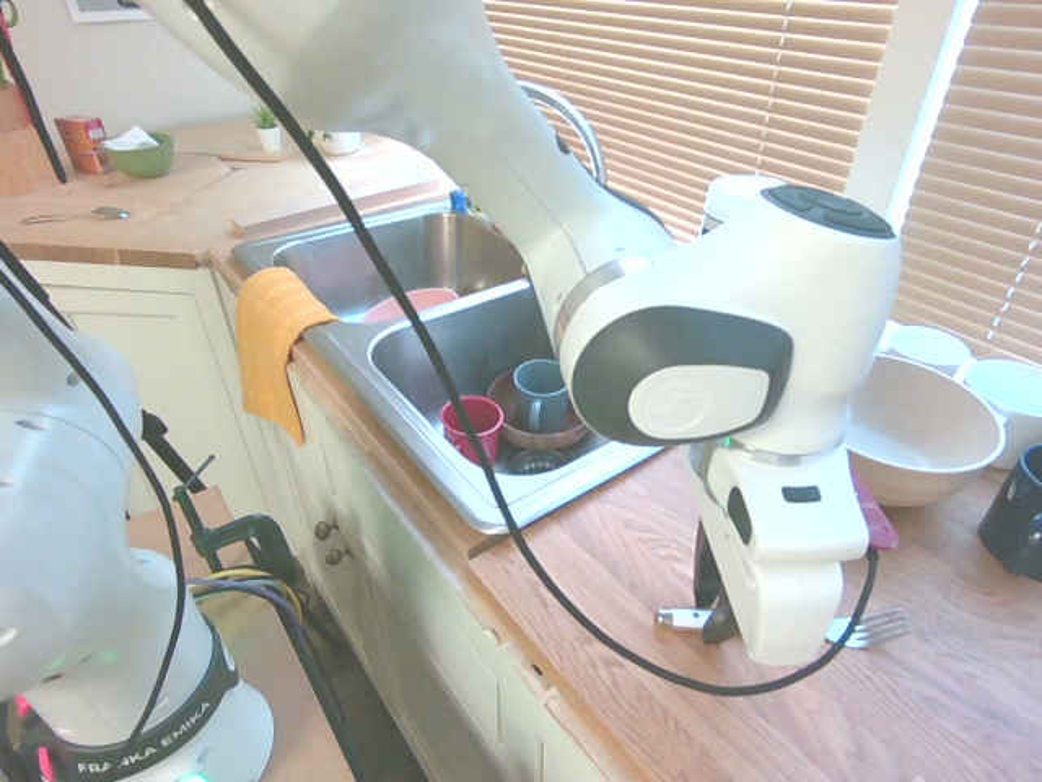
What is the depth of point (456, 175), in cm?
35.7
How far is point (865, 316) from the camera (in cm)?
31.1
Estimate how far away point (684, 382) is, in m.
0.304
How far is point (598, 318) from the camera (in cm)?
30.8
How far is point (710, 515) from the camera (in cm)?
45.7
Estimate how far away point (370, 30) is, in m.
0.213
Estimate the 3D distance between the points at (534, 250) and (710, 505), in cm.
22.0
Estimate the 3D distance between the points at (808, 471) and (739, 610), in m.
0.101
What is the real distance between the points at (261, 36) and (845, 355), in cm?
28.8
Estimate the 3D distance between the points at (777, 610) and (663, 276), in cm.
19.5
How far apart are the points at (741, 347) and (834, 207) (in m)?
0.080
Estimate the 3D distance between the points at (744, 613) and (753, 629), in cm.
2.3
